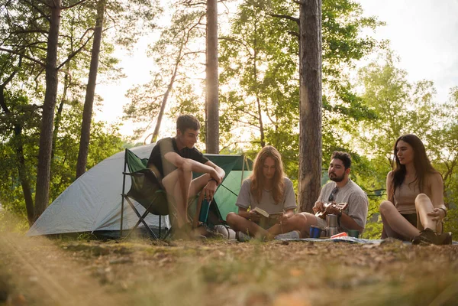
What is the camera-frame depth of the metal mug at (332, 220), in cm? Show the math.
Opposite edges: (332, 214), (332, 227)
Real size parallel to the image plane ≈ 12.7 cm
Size in pixels = 227 − 214 = 13 px
Focal length ≈ 470 px
Distance from the camera = focal length × real size ÷ size in pixels = 470 × 12.7 ÷ 13 = 459.2 cm
